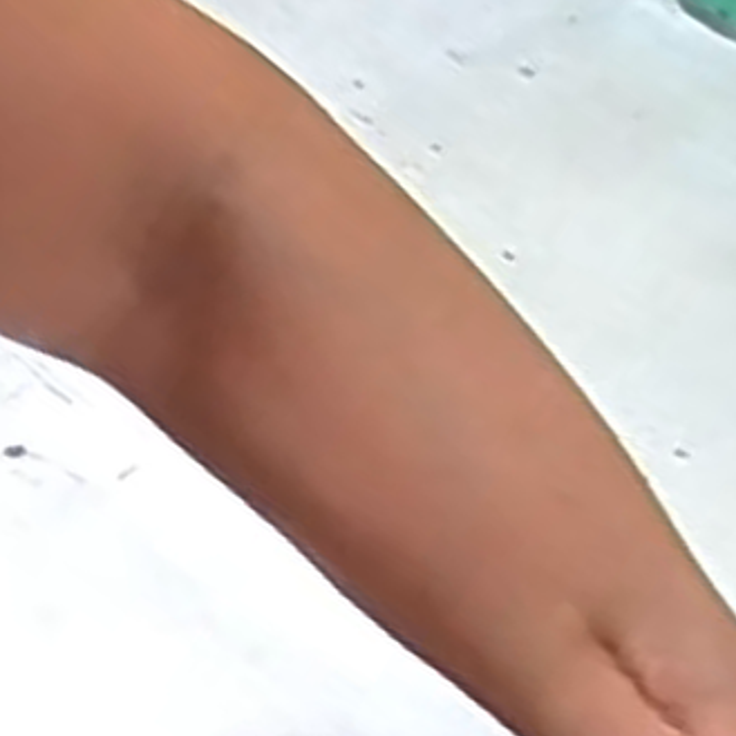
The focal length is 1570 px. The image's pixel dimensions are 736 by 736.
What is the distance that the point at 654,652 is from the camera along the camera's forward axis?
331 millimetres

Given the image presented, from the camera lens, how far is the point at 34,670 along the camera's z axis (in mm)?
505

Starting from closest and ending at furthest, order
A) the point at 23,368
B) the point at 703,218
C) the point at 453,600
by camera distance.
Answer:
1. the point at 453,600
2. the point at 23,368
3. the point at 703,218

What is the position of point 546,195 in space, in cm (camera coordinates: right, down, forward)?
(7.9, -7.6, 68.8)

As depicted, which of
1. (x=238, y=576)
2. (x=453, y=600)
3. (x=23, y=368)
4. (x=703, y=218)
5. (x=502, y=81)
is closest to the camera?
(x=453, y=600)

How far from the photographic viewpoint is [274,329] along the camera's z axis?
30.4cm

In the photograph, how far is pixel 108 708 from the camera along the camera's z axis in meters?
0.491

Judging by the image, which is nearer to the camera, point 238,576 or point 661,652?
point 661,652

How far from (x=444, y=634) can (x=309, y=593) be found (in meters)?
0.178

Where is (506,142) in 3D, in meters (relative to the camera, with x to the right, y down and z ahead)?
(0.064, -0.104, 0.715)

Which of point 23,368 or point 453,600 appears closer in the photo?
point 453,600

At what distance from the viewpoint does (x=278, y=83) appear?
31.5 centimetres

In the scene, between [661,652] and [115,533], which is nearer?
[661,652]

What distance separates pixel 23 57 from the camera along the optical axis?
0.265m

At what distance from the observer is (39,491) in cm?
54.7

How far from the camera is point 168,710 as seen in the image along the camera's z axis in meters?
0.488

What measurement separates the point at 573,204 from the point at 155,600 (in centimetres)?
27.1

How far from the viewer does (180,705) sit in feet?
1.605

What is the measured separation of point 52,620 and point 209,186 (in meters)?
0.257

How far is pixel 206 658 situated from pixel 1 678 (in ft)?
0.211

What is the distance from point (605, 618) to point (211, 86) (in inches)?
5.30

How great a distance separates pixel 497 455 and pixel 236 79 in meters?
0.090

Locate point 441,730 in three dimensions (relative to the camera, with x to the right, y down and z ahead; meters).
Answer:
(0.022, 0.108, 0.479)
